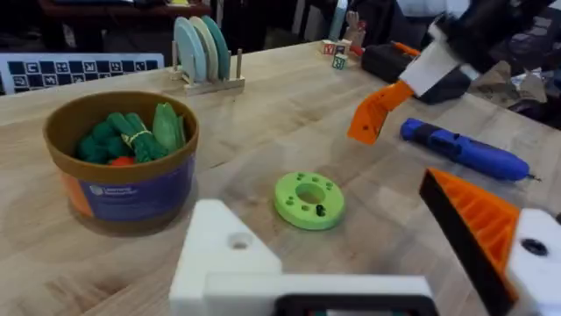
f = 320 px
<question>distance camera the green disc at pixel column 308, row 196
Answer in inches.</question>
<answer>16.3 in</answer>
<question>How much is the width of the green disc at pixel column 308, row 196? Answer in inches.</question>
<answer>3.4 in</answer>
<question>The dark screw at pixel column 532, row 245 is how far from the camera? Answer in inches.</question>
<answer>4.5 in</answer>
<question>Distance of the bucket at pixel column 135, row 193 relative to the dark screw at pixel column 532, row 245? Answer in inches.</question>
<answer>10.9 in</answer>
